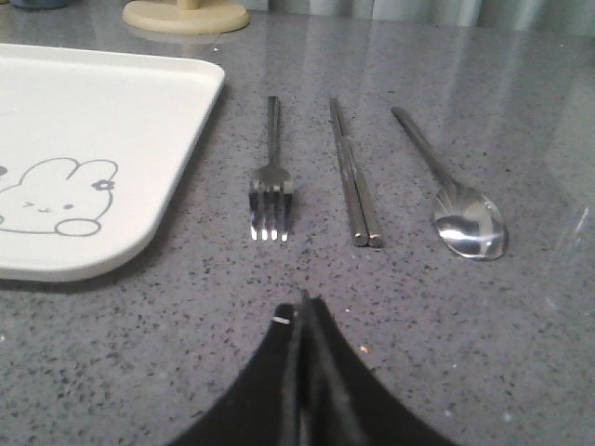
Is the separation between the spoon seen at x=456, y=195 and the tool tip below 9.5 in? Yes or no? yes
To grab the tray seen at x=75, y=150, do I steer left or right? Left, judging by the image.
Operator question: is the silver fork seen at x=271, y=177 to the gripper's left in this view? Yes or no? yes
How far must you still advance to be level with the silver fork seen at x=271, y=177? Something like 13.5 cm.
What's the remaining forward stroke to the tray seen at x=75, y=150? About 17.5 cm.
